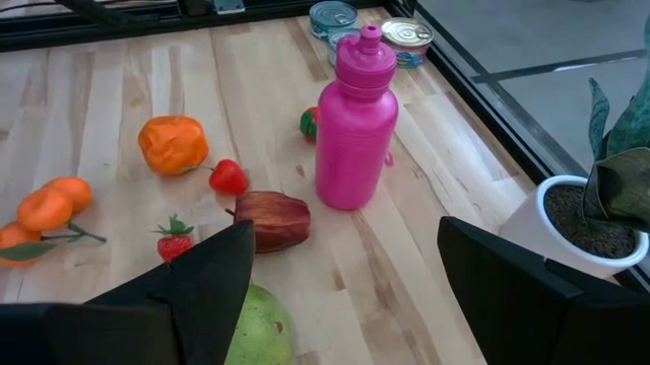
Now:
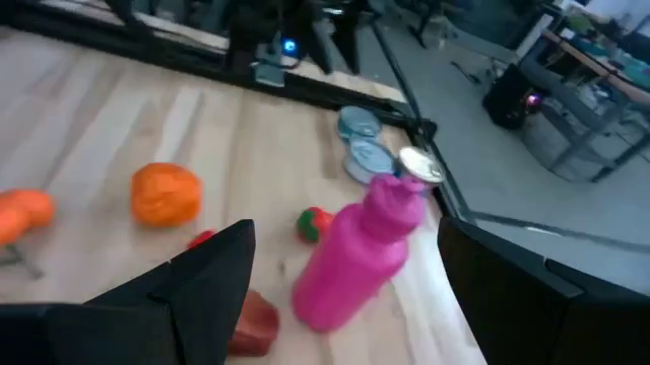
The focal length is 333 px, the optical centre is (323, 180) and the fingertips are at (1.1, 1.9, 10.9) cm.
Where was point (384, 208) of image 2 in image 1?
[355, 67]
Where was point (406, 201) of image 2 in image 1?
[373, 50]
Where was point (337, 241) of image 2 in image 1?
[331, 121]
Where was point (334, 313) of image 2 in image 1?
[356, 189]
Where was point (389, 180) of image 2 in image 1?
[352, 40]
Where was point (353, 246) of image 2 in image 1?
[346, 118]
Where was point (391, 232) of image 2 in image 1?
[372, 87]
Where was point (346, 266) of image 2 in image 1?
[347, 139]
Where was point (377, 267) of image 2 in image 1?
[373, 126]
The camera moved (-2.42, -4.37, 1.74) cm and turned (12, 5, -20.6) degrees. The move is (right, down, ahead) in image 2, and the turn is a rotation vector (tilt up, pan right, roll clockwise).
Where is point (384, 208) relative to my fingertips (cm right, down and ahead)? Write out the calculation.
Match in image 1: (355, 67)
Lens distortion: small
Corrected for the turn = (355, 67) rotated by (-12, -5, 20.6) degrees = (349, 152)
Disparity in y = 152 - 208 = -56 px
Pixels from centre = 152 - 180 = -28 px
Depth = (focal length · move down - pixels from centre · move ahead) / disparity = (333 · (-4.37) - (-28) · 1.74) / (-56) = (-1455.21 - (-48.72)) / (-56) = -1406.49 / (-56) = 25.1 cm
Right of the camera = (x - centre x) · depth / focal length = (384 - 323) · 25.1 / 333 = 4.6 cm
Down from the camera = (y - centre y) · depth / focal length = (208 - 180) · 25.1 / 333 = 2.1 cm
Offset = (right, down, depth) - fingertips = (4.6, 2.1, 25.1) - (1.1, 1.9, 10.9) = (3.5, 0.2, 14.2) cm
Between the fingers? no
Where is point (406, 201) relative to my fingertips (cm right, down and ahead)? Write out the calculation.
Match in image 1: (373, 50)
Lens distortion: small
Corrected for the turn = (373, 50) rotated by (-12, -5, 20.6) degrees = (370, 144)
Disparity in y = 144 - 201 = -57 px
Pixels from centre = 144 - 180 = -36 px
Depth = (focal length · move down - pixels from centre · move ahead) / disparity = (333 · (-4.37) - (-36) · 1.74) / (-57) = (-1455.21 - (-62.64)) / (-57) = -1392.57 / (-57) = 24.4 cm
Right of the camera = (x - centre x) · depth / focal length = (406 - 323) · 24.4 / 333 = 6.1 cm
Down from the camera = (y - centre y) · depth / focal length = (201 - 180) · 24.4 / 333 = 1.5 cm
Offset = (right, down, depth) - fingertips = (6.1, 1.5, 24.4) - (1.1, 1.9, 10.9) = (5.0, -0.4, 13.5) cm
Between the fingers? no
